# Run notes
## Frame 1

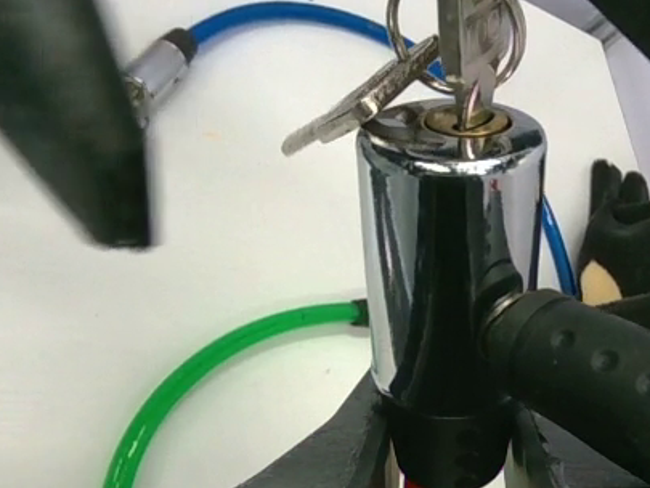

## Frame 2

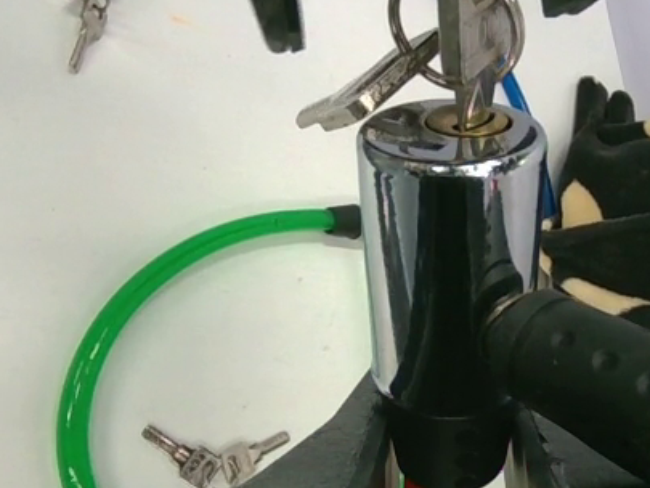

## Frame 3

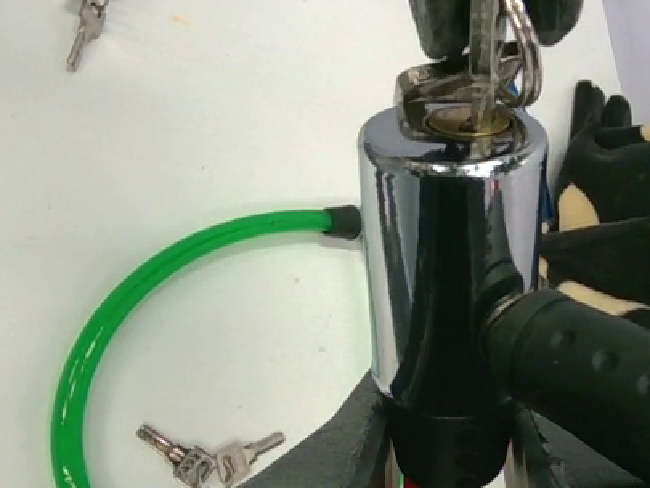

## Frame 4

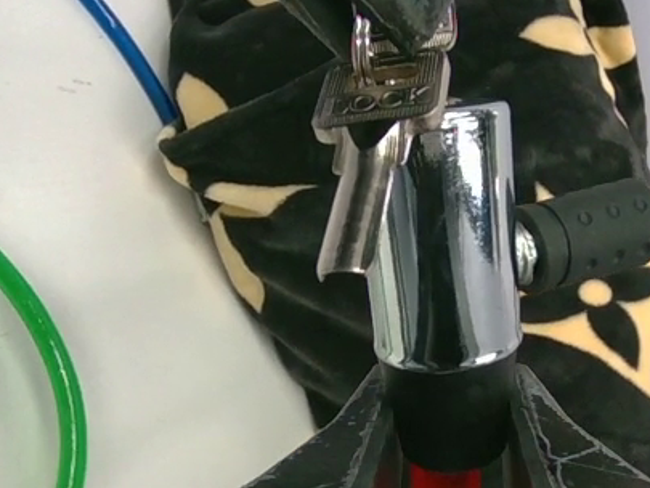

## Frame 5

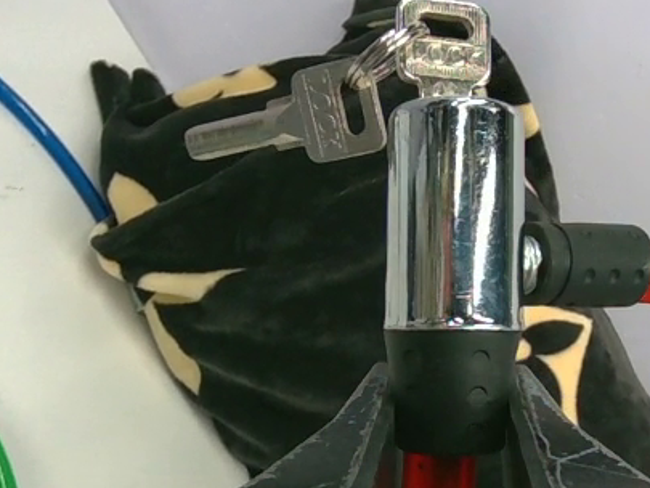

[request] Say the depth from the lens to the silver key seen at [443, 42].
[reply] Roughly 12.9 cm.
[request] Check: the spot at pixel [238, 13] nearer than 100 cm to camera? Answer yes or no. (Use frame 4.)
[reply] Yes
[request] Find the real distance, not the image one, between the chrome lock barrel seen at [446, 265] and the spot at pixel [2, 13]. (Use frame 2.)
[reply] It's about 35.7 cm.
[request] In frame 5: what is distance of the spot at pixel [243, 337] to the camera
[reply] Somewhere near 49.0 cm.
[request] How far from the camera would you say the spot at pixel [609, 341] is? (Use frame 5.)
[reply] It's 51.1 cm away.
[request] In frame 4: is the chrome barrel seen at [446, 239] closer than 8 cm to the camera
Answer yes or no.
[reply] No
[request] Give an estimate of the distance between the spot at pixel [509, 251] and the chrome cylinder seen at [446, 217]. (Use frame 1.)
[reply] roughly 1.0 cm
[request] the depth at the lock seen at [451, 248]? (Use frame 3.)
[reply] The lock seen at [451, 248] sits about 8.5 cm away.
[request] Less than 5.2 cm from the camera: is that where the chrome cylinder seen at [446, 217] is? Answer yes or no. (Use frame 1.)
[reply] No
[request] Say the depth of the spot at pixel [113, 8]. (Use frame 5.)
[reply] It's 78.8 cm away.
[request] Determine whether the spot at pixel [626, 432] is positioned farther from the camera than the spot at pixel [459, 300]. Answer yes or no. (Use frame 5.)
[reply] Yes
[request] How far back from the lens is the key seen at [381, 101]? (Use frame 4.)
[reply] Estimated at 10.1 cm.
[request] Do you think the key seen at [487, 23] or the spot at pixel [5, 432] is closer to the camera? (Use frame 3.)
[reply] The key seen at [487, 23].
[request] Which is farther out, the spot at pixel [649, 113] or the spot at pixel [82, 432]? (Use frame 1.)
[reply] Farther: the spot at pixel [649, 113]
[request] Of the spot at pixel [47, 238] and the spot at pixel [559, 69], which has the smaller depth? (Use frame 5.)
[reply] The spot at pixel [47, 238] is closer to the camera.
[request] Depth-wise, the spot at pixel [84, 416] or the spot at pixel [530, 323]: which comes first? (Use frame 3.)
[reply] It's the spot at pixel [530, 323].
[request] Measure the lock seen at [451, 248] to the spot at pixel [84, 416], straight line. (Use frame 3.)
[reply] Approximately 28.9 cm.
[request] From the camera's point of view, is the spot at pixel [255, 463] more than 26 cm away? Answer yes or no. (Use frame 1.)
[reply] Yes
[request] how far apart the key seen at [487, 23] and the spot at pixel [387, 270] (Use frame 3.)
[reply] Around 3.3 cm.
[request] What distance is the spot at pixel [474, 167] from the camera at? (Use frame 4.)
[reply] It's roughly 10.4 cm from the lens.
